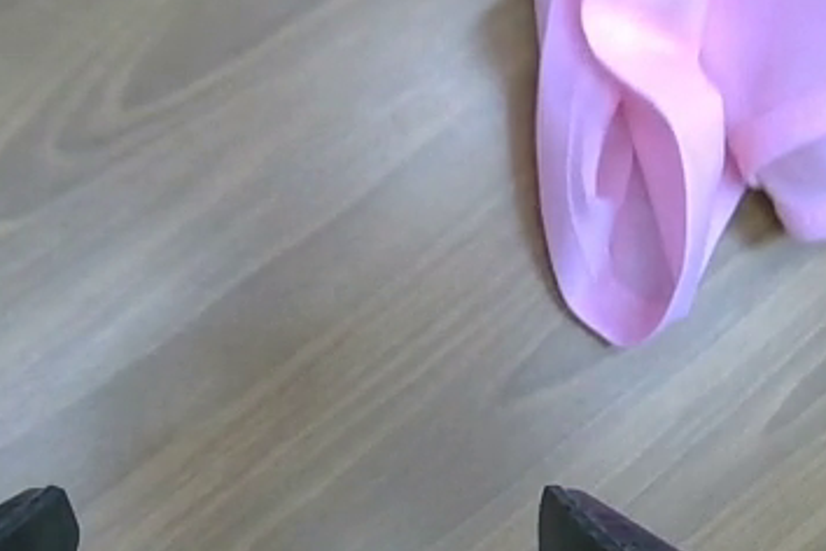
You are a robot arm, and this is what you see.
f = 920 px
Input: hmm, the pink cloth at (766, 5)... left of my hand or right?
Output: Going by the photo, right.
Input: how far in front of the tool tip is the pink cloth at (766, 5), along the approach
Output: Roughly 0.187 metres.
